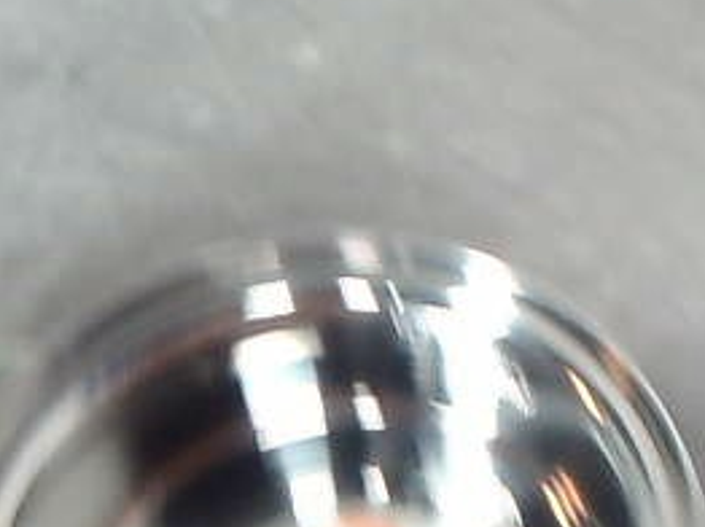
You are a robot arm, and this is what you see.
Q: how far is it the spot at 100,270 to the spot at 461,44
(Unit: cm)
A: About 23.0 centimetres.
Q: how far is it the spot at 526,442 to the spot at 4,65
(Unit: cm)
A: About 38.6 centimetres.
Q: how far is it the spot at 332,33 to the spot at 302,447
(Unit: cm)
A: About 30.0 centimetres.
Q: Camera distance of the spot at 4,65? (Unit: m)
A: About 0.679 metres.
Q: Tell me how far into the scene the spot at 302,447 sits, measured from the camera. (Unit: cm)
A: About 45.7 centimetres.
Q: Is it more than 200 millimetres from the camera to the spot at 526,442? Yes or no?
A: Yes.
